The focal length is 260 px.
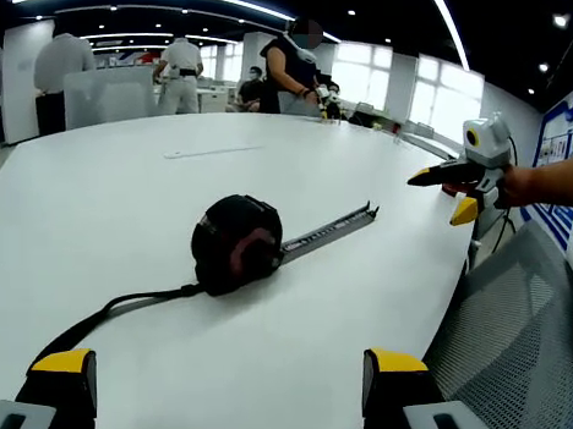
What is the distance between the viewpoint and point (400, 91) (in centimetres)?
502.9

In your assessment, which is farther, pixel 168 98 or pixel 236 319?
pixel 168 98

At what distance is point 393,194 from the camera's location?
1.962 feet

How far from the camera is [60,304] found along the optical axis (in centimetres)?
16.0

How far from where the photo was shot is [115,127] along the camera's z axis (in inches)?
30.65

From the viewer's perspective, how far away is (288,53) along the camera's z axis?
144.1 cm

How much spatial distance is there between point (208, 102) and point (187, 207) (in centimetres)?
324.6

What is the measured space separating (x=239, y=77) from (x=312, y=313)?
7153mm

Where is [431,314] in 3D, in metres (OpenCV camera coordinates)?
(0.181, 0.113, 0.260)

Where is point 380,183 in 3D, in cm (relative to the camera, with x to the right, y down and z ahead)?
(24.9, -8.3, 65.2)

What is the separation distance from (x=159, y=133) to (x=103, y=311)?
0.706 meters

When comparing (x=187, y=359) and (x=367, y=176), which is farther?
(x=367, y=176)

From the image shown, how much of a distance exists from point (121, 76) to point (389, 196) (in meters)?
1.165

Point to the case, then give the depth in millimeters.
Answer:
(235,242), 202 millimeters

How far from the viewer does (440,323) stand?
0.821ft

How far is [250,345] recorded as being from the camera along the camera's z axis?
189 mm

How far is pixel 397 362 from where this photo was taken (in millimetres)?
91

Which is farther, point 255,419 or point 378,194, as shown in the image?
point 378,194
